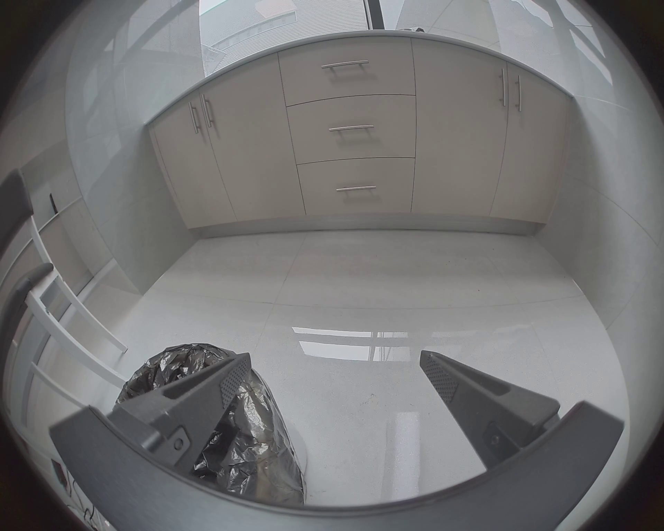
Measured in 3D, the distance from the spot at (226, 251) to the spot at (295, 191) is 47.9 centimetres.
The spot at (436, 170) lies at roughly 56.5 centimetres from the camera.
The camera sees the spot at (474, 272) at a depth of 54.2 centimetres.
